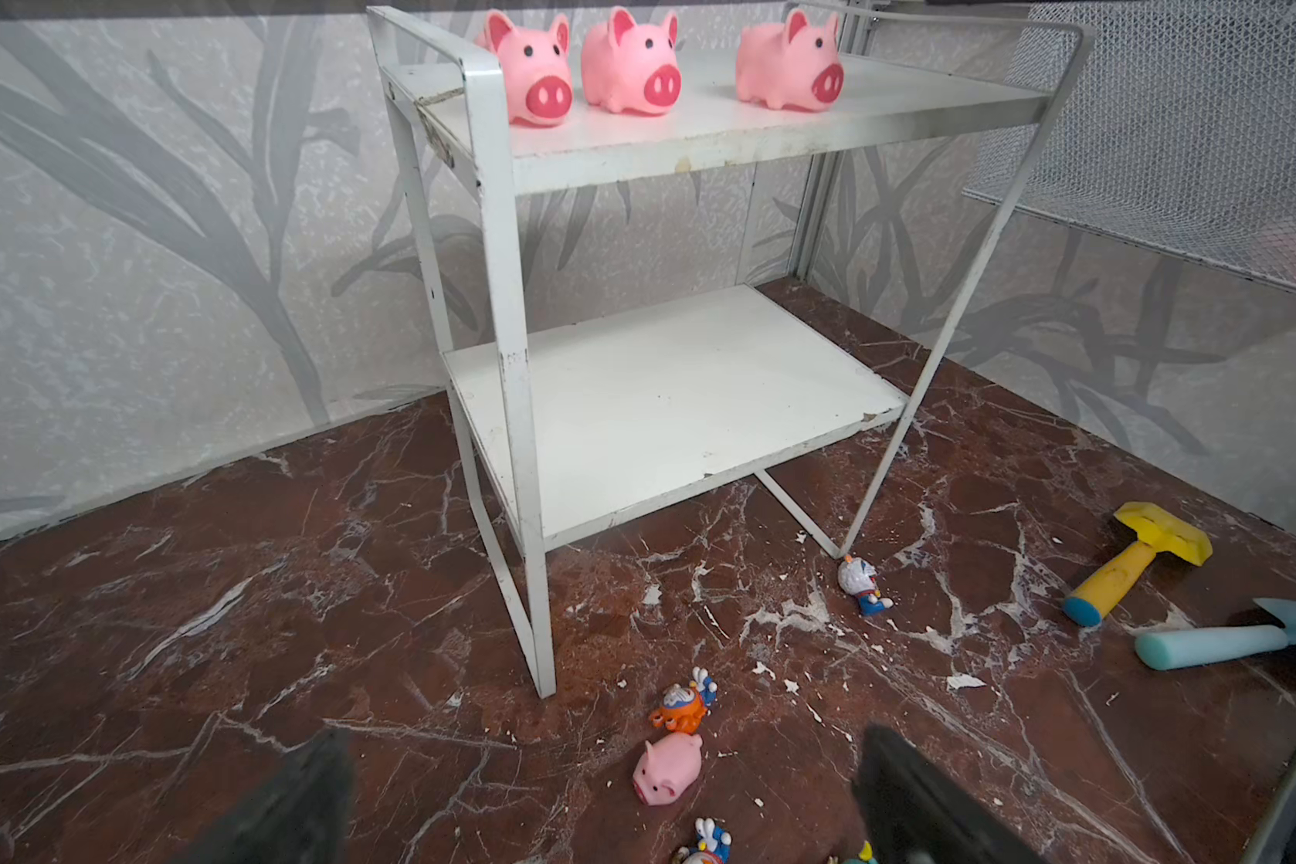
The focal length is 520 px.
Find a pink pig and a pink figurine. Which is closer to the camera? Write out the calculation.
Pink pig: pixel (666, 770), depth: about 32.8 cm
Pink figurine: pixel (631, 72), depth: about 19.6 cm
Compare the depths: 19.6 < 32.8
Closer: pink figurine
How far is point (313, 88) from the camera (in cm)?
46.7
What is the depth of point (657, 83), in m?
0.197
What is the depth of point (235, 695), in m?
0.384
